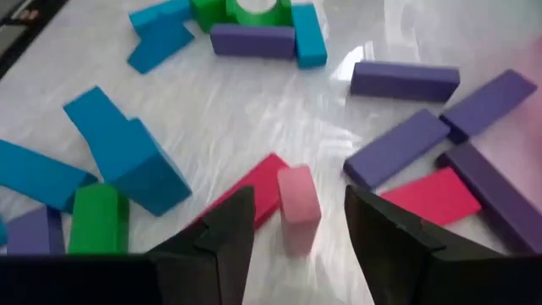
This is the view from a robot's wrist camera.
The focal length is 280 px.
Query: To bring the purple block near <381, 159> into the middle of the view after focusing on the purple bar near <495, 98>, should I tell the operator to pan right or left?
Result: Left
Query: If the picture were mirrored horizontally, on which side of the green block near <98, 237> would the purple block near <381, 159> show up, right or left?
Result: Left
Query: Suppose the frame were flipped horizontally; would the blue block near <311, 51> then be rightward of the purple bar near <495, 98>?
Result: Yes
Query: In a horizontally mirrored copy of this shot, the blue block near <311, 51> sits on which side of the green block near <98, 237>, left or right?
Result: Left
